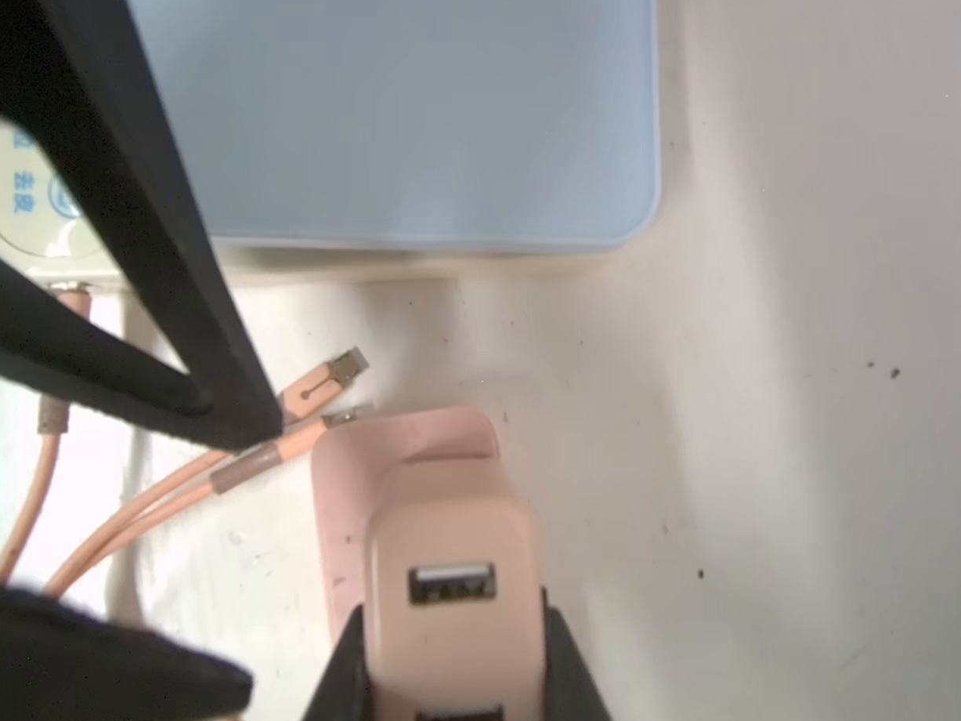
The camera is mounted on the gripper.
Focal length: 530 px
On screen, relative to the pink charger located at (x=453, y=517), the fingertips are lower.
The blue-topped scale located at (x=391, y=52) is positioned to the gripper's left.
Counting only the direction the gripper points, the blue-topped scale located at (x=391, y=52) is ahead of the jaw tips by 6.9 cm.
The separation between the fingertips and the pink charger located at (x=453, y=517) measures 3.3 cm.
